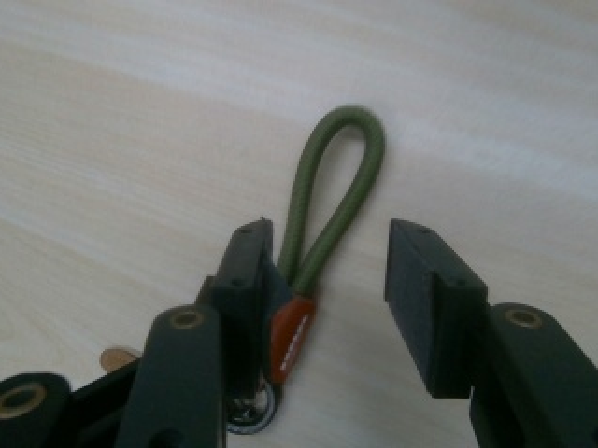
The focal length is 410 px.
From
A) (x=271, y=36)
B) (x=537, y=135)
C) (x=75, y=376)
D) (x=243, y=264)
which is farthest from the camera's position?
(x=75, y=376)

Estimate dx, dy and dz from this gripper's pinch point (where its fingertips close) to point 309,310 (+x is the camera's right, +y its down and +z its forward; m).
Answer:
(-0.003, 0.024, 0.031)

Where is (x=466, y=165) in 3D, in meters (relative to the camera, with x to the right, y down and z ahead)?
(0.056, -0.020, 0.137)

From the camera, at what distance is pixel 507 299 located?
13.4cm

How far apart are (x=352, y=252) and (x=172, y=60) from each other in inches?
4.17

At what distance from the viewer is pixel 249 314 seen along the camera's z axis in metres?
0.073

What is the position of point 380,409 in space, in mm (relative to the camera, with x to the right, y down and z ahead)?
(29, 66, 144)

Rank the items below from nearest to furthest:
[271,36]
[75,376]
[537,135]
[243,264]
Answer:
[243,264]
[537,135]
[271,36]
[75,376]

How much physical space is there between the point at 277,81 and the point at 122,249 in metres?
0.094

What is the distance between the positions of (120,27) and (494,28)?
0.146 m

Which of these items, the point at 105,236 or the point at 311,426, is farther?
the point at 105,236

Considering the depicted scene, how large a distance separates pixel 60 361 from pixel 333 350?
12.3cm

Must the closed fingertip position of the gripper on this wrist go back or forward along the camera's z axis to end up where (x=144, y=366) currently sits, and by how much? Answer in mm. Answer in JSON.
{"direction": "back", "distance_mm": 55}

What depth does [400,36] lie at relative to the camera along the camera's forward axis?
0.142 metres

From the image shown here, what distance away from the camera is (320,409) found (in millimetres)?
149

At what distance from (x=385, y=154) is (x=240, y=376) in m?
0.096

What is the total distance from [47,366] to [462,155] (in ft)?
0.637

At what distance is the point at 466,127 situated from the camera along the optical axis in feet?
0.450

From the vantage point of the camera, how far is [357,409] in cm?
14.6

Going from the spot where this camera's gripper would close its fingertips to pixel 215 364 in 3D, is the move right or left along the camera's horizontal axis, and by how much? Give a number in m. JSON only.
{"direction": "left", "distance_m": 0.019}

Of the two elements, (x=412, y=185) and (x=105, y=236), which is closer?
(x=412, y=185)

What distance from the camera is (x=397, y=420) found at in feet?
0.466

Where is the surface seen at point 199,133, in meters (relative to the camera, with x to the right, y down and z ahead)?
(-0.040, -0.036, 0.161)

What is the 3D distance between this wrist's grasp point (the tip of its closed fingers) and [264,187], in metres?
0.051

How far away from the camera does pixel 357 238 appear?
146 millimetres

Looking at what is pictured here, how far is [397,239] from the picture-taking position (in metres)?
0.096

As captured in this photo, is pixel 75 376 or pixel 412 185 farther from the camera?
pixel 75 376
